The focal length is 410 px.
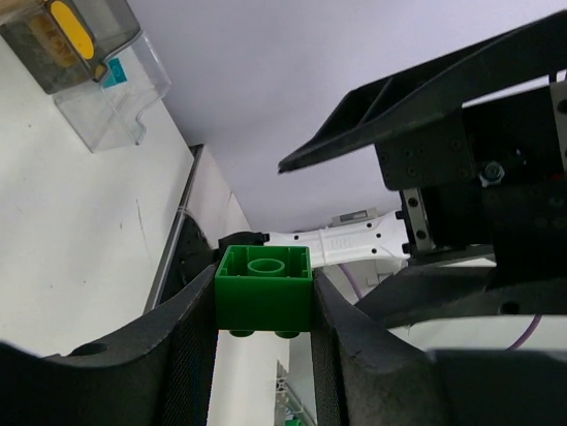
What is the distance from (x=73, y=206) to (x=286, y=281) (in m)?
0.390

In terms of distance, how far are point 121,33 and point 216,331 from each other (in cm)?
52.5

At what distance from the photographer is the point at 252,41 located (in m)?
0.664

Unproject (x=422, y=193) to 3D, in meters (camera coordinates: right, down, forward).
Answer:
(0.077, -0.011, 0.225)

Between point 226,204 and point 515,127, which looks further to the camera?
point 226,204

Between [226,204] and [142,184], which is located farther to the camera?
[226,204]

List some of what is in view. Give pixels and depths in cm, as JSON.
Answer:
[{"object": "brick", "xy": [263, 290], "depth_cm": 12.7}, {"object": "smoky box", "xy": [65, 31], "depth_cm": 39.3}]

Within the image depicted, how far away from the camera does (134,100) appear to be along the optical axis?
0.571 metres

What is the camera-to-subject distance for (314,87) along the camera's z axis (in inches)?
28.34

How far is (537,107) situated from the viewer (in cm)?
18.0

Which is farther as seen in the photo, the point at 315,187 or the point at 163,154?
the point at 315,187

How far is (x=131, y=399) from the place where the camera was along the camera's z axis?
5.9 centimetres

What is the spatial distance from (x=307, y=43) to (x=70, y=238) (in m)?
0.469

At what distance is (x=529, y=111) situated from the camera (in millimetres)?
183

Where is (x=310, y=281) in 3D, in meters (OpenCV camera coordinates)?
(0.008, 0.022, 0.127)

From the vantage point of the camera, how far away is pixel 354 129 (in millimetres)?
166

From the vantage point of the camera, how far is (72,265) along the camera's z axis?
42.0 centimetres

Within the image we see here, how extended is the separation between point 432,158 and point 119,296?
40.7cm
